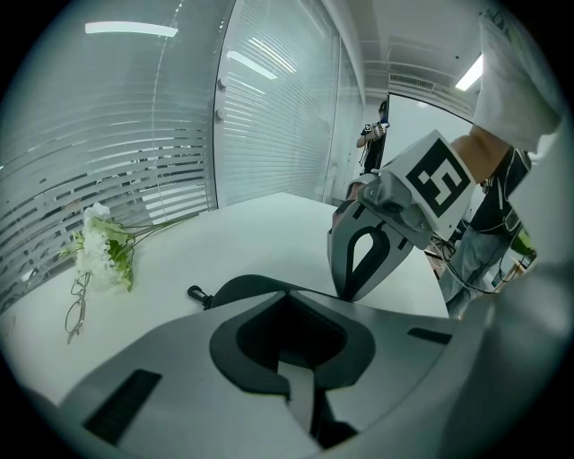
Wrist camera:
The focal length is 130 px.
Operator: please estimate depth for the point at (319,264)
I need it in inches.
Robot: 9.3 inches
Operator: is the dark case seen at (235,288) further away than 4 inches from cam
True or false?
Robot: true
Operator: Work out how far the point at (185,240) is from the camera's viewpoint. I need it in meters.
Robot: 0.243 meters
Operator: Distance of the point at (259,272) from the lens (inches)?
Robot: 8.0 inches
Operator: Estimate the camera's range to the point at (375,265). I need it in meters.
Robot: 0.138 meters
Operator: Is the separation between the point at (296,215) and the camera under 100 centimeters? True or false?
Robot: true
